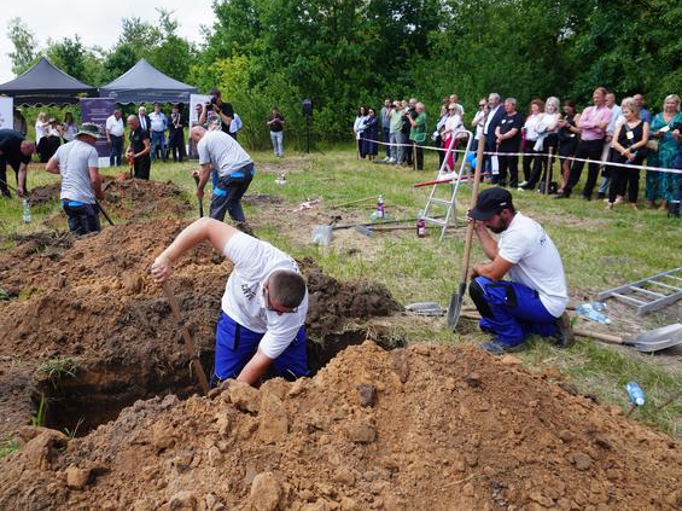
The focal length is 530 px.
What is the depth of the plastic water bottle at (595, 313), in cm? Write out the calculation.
Edge pixels: (574, 309), (611, 319)
Real size ≈ 35.7 cm
Size in pixels = √((611 - 574)² + (319 - 309)²) = 38 px
Distance = focal length × real size / size in pixels = 530 × 35.7 / 38 = 497.9 cm
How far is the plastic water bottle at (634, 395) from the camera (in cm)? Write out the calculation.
Edge pixels: (631, 381), (639, 406)
Real size ≈ 17.4 cm
Size in pixels = √((639 - 631)² + (406 - 381)²) = 26 px
Distance = focal length × real size / size in pixels = 530 × 17.4 / 26 = 354.7 cm
